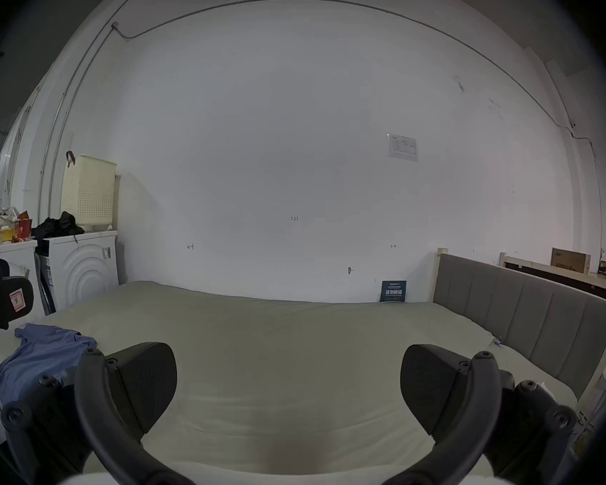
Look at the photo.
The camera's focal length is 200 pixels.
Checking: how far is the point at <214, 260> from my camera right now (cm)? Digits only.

113.5

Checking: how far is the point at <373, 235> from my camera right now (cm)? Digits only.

115.8

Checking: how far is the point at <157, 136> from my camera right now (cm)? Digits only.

104.5

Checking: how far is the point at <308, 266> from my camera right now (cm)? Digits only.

115.7

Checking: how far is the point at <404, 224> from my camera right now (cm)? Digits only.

115.9

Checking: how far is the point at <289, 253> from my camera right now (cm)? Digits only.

114.7

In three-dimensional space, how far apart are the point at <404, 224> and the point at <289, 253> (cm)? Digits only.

72.8

